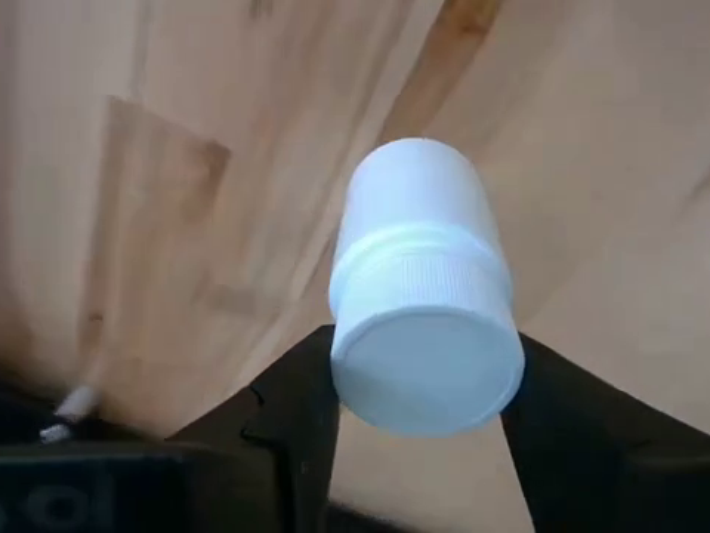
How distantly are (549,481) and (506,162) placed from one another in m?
0.113

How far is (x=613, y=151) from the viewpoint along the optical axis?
156mm

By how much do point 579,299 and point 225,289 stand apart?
0.478 ft

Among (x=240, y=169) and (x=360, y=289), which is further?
(x=240, y=169)

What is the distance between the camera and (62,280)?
21.5 centimetres

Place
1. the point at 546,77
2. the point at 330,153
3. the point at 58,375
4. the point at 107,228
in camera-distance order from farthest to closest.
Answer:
the point at 58,375 > the point at 107,228 > the point at 330,153 > the point at 546,77

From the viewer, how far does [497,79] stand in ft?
0.491

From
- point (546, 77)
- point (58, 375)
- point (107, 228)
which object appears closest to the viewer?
point (546, 77)

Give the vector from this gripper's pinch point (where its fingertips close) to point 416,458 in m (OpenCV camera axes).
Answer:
(0.016, 0.080, 0.139)

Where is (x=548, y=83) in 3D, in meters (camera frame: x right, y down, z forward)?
(0.061, -0.058, 0.148)

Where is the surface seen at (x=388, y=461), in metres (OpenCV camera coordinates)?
(0.018, 0.103, 0.251)

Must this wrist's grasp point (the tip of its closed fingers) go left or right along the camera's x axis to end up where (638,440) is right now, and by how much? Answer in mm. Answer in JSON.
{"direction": "right", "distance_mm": 20}

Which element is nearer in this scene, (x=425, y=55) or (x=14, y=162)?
(x=425, y=55)

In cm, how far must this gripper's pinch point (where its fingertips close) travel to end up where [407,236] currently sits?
3.0

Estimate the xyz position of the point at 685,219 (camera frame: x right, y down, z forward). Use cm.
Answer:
(11.8, -1.7, 16.4)

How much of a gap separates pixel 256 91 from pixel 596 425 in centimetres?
14.3

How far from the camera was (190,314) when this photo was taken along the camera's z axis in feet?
0.708

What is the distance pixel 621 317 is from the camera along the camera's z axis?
188mm

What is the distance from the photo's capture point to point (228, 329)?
21.8cm

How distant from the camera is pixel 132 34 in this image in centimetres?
15.8

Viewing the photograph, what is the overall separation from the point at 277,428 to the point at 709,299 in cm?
18.8

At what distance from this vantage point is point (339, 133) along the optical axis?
0.543 ft

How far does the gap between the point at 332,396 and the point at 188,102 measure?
0.122 m

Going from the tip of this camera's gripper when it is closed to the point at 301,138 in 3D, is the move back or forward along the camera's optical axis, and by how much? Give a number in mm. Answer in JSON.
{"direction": "forward", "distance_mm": 60}

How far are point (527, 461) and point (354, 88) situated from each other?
0.123 meters

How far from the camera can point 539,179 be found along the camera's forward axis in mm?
164
